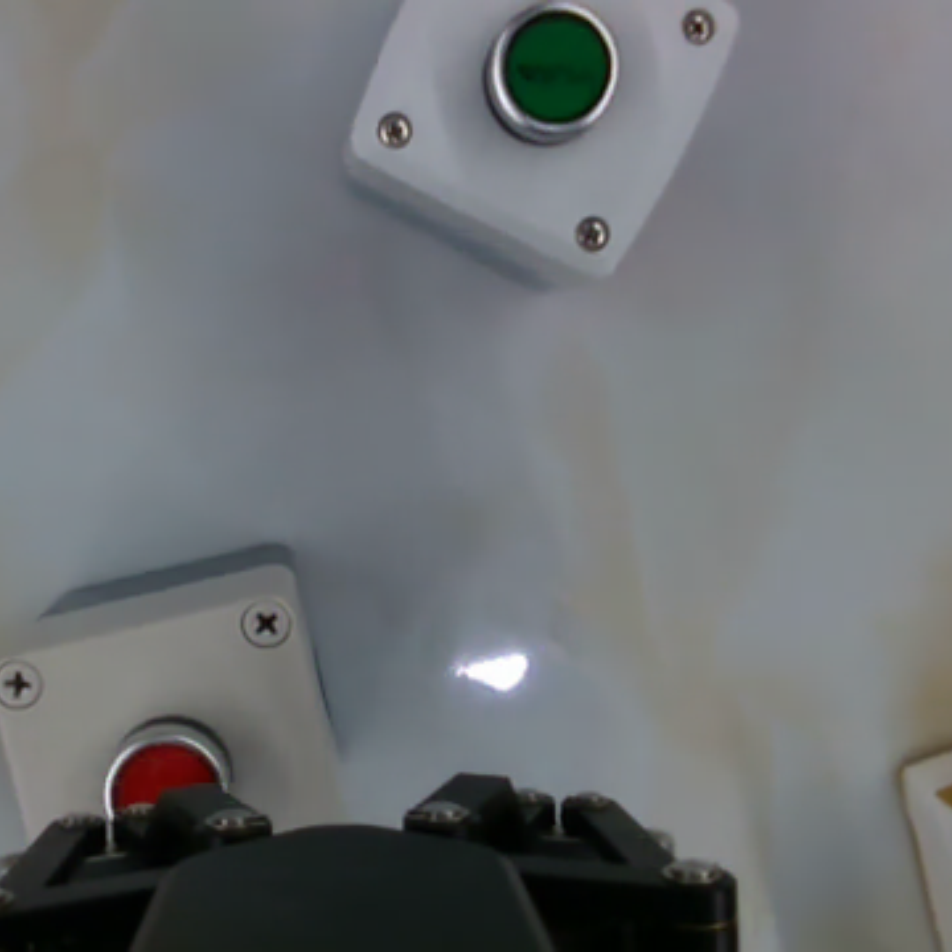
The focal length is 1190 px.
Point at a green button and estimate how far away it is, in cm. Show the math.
Pixel: (556, 64)
Opposite edges: (503, 67), (609, 67)
Size in the image = 609 - 503 = 106 px
Actual size ~ 2.4 cm
Depth = focal length * actual size / size in the image = 1190 * 2.4 / 106 = 26.9 cm
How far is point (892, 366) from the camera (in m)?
0.366
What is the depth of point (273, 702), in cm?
28.5
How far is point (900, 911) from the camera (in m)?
0.388
